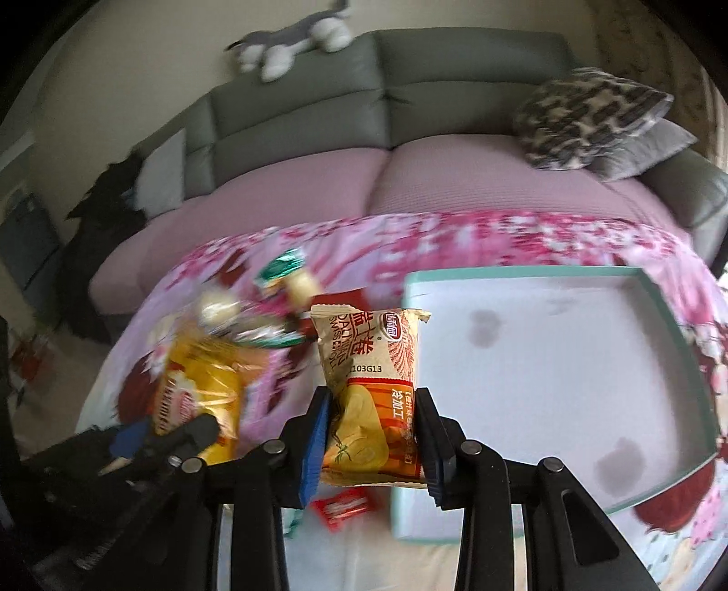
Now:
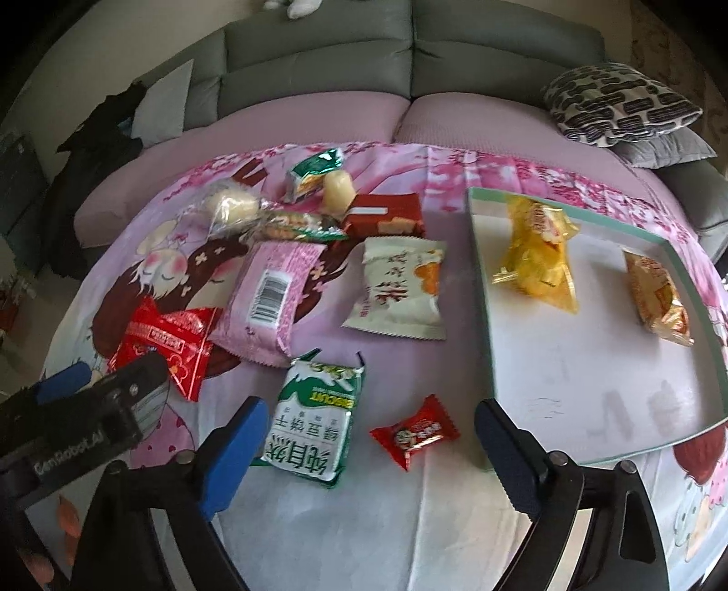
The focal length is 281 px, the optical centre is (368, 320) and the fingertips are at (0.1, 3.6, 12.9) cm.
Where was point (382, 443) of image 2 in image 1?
[318, 511]
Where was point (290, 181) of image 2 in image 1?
[260, 285]
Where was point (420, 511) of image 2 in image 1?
[348, 564]
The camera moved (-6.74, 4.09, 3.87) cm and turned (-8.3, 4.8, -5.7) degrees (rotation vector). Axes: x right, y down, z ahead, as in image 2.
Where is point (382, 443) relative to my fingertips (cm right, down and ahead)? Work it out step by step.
Match in image 1: (318, 511)
Lens distortion: too large to triangulate
Depth by eye ≈ 13.2 cm
Right of the camera ≈ 0.7 cm
Down from the camera ≈ 6.2 cm
From the fingertips = (right, down, depth) − fingertips = (0.7, 6.2, 13.2) − (0.1, 3.6, 12.9) = (0.6, 2.6, 0.3) cm
Would closing now pinch that exact spot? no
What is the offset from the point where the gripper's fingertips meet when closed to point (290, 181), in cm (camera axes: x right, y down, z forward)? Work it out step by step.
Match in image 1: (260, 285)
Lens distortion: significant, but it mostly cancels in the depth
With the camera's turn undone = (260, 285) rotated by (8.3, -4.8, 5.7) degrees = (234, 228)
Shift in x = 234 − 290 = -56 px
Pixels from centre = 234 − 368 = -134 px
Depth = (focal length × move right − pixels from centre × move ahead) / shift = (281 × (-6.74) − (-134) × 3.87) / (-56) = (-1893.94 − (-518.58)) / (-56) = -1375.36 / (-56) = 24.6 cm
Right of the camera ≈ -7.7 cm
Down from the camera ≈ -13.9 cm
From the fingertips = (right, down, depth) − fingertips = (-7.7, -13.9, 24.6) − (0.1, 3.6, 12.9) = (-7.8, -17.5, 11.7) cm
Would closing now pinch that exact spot? no
